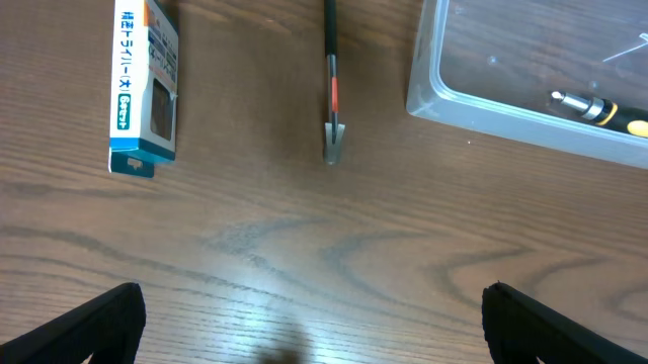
(1) you're the gripper. is the yellow-and-black stubby screwdriver less than 600 mm from your fingertips?
Solution: yes
(2) For alignment with the blue-and-white box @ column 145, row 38, how should the TCP move sideways and vertically in the tool frame?
Solution: left 138 mm, then up 61 mm
(3) Depth to the blue-and-white box, please.
Solution: 249 mm
